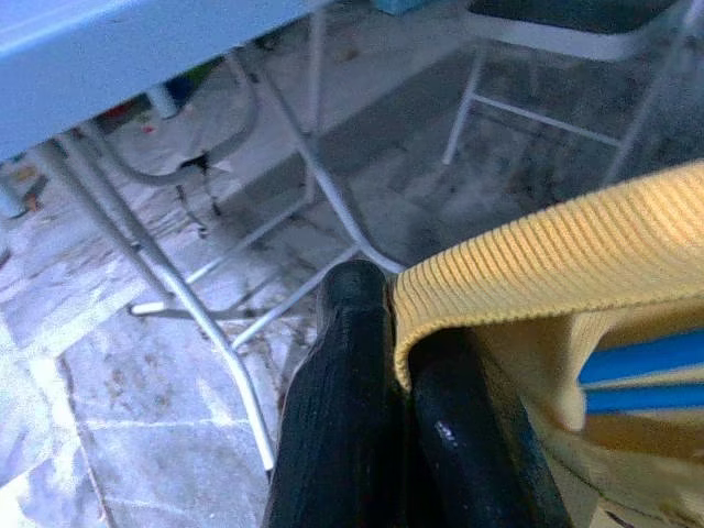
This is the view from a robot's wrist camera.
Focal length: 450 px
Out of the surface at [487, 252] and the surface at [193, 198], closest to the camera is the surface at [487, 252].
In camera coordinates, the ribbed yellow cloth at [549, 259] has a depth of 61 millimetres.
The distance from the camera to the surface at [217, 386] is 866 millimetres.
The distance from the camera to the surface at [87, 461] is 821 millimetres.
